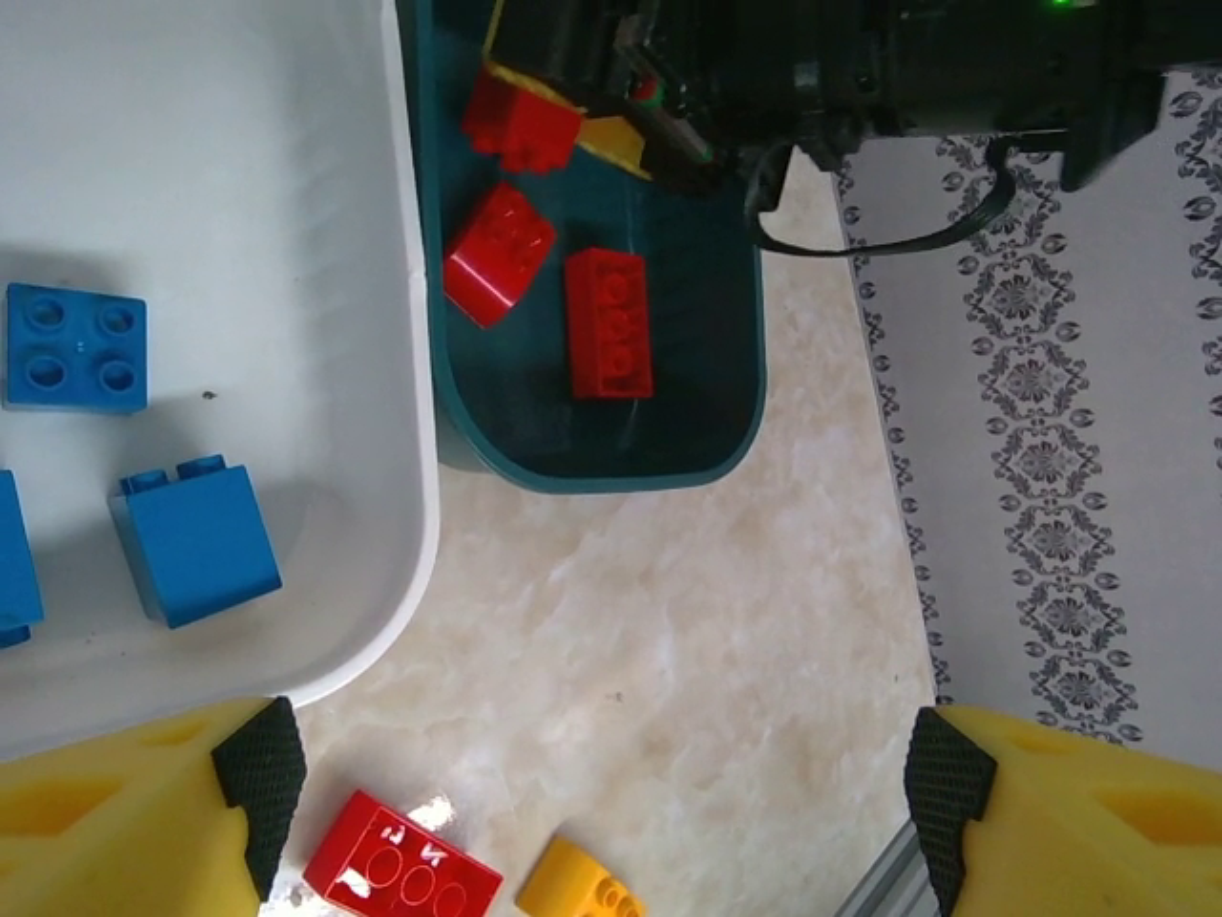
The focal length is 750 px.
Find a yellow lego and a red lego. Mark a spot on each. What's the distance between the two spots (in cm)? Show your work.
Yellow lego: at (566, 887), depth: about 30.8 cm
Red lego: at (604, 281), depth: about 33.0 cm
Difference in the image plane: about 25.5 cm
Depth difference = 33.0 - 30.8 = 2.2 cm
Distance = sqrt(difference in the image plane^2 + depth difference^2) = sqrt(25.5^2 + 2.2^2) = 25.6 cm
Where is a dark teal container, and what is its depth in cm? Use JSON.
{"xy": [510, 419], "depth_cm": 31.8}
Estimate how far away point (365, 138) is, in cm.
23.0
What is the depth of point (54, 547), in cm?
21.1
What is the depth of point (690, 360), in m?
0.352
